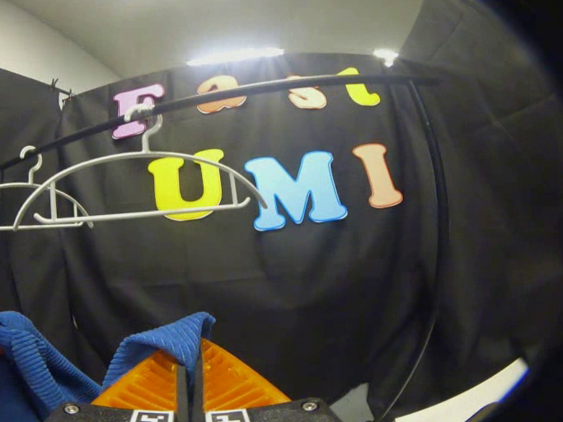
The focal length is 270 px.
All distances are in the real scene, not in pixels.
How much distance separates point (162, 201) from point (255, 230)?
1.368ft

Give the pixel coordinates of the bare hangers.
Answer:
(147,188)

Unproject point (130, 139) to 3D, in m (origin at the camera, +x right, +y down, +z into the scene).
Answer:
(-0.680, -0.395, 1.052)

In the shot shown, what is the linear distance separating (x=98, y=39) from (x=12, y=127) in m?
1.775

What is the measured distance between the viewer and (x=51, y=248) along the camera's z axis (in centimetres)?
80.4

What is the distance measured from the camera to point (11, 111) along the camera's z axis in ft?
2.118

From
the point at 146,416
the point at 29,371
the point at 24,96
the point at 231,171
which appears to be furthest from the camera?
the point at 24,96

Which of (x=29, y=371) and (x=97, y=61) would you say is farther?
(x=97, y=61)

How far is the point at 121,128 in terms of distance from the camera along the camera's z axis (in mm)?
1046

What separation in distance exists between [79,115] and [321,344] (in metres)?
1.708

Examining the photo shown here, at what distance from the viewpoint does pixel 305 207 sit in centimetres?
101.9

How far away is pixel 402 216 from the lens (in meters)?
1.095

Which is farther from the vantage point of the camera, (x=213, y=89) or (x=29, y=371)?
(x=213, y=89)

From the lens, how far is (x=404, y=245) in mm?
1086

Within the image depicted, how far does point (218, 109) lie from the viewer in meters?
1.119

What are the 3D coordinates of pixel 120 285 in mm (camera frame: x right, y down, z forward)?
(-628, 352, 884)

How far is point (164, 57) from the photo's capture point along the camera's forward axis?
2.335 m

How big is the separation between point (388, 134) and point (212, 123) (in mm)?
831
